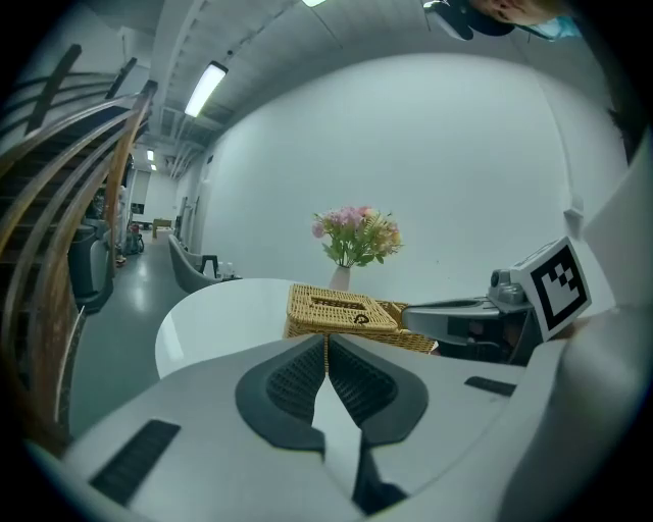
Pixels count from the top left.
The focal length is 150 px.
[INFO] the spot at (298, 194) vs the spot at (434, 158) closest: The spot at (434, 158).
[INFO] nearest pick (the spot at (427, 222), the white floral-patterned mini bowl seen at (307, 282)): White floral-patterned mini bowl not visible.
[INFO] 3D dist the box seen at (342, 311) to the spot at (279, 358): 18.8 centimeters.
